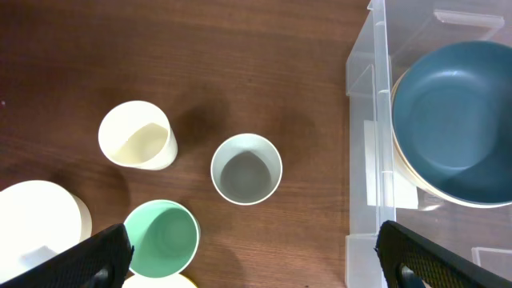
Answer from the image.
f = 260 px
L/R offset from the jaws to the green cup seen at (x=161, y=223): 122 mm left.
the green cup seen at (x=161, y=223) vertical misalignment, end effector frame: 164 mm down.
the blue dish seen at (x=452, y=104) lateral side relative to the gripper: Right.
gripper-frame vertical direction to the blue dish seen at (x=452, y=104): Down.
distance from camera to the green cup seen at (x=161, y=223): 330 mm.
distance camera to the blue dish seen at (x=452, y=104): 363 mm.
